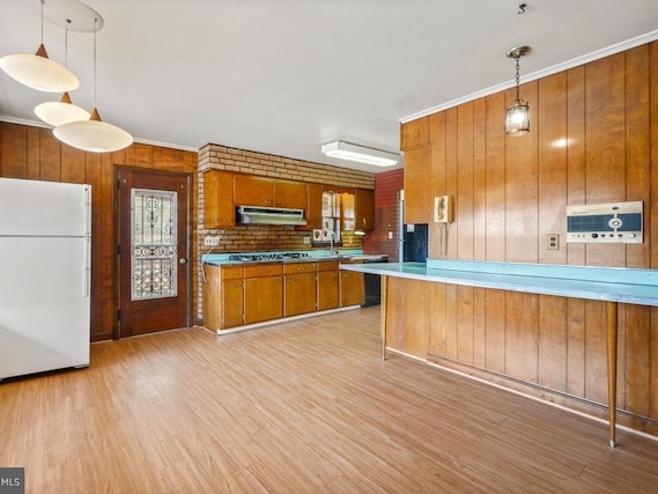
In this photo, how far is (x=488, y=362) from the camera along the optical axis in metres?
3.12

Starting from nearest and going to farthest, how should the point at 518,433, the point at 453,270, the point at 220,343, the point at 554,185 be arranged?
the point at 518,433
the point at 554,185
the point at 453,270
the point at 220,343

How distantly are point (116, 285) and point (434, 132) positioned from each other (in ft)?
13.6

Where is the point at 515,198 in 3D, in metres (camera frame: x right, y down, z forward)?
(1.59, -0.42, 3.03)

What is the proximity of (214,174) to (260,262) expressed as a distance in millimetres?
1367

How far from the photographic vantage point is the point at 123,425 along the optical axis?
232cm

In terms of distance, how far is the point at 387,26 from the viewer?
2152 mm

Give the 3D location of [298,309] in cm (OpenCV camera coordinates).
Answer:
(-47, 96, 531)

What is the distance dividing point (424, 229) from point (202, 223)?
372cm

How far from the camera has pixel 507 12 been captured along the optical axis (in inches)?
80.6

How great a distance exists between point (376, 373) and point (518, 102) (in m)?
2.52

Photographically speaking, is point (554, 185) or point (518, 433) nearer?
point (518, 433)

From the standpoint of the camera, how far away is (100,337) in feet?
13.6

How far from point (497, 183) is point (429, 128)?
37.1 inches

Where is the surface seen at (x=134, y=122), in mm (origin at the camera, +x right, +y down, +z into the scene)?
(-2177, -1396, 3776)

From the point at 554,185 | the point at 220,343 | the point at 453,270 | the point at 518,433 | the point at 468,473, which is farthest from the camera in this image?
the point at 220,343

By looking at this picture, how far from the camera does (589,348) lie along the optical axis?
8.46ft

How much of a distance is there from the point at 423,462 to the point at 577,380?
144 centimetres

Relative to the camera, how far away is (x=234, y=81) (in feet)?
9.34

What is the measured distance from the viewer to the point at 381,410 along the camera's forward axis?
8.53ft

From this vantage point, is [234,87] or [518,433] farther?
[234,87]

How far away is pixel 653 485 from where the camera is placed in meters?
1.86

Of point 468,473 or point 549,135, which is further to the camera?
point 549,135
